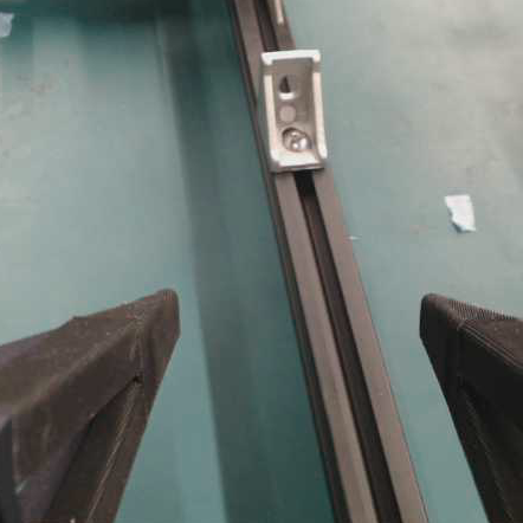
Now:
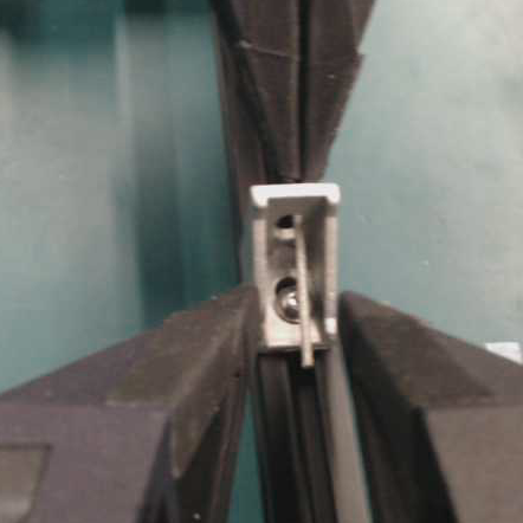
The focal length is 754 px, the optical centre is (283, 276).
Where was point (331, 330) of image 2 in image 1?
[323, 154]
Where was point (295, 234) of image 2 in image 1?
[293, 95]
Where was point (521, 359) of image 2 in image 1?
[473, 205]
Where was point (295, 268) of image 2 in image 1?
[295, 121]
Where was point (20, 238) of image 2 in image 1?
[98, 146]
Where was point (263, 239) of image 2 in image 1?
[271, 90]
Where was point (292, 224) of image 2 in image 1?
[290, 88]
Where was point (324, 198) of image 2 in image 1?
[310, 58]
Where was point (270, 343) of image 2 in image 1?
[281, 164]
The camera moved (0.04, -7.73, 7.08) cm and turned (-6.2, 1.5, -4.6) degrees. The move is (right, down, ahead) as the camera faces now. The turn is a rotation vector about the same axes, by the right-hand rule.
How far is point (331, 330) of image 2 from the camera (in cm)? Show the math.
Match in image 1: (323, 154)
Lens distortion: small
With the camera's turn undone = (323, 154) rotated by (6.2, -1.5, 4.6) degrees = (317, 72)
Shift in y = 72 − 330 = -258 px
Pixels from centre = 72 − 276 = -204 px
Depth = (focal length × move down − pixels from centre × move ahead) ÷ shift = (754 × (-7.73) − (-204) × 7.08) ÷ (-258) = (-5828.42 − (-1444.32)) ÷ (-258) = -4384.1 ÷ (-258) = 17.0 cm
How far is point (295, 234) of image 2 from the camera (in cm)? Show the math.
Match in image 1: (293, 95)
Lens distortion: small
With the camera's turn undone = (293, 95) rotated by (6.2, -1.5, 4.6) degrees = (292, 7)
Shift in y = 7 − 234 = -227 px
Pixels from centre = 7 − 276 = -269 px
Depth = (focal length × move down − pixels from centre × move ahead) ÷ shift = (754 × (-7.73) − (-269) × 7.08) ÷ (-227) = (-5828.42 − (-1904.52)) ÷ (-227) = -3923.9 ÷ (-227) = 17.3 cm
